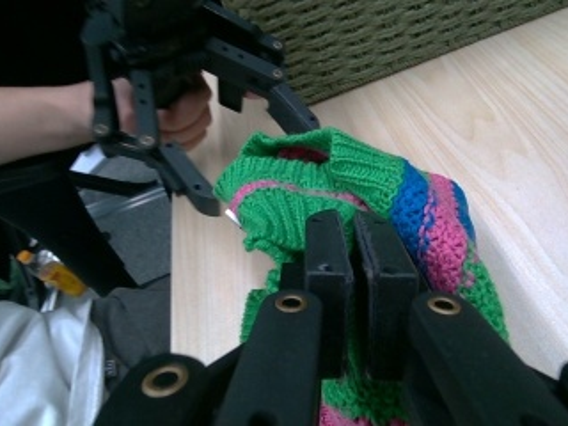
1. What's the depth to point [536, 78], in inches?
I'd estimate 10.9 in.
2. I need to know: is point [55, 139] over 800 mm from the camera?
no
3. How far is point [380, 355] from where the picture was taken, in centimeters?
7.4 cm from the camera.
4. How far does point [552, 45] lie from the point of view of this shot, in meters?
About 0.292 m.
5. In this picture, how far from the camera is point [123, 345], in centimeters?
It's 37.4 cm away.
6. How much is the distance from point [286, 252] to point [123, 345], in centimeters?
It comes to 32.1 cm.
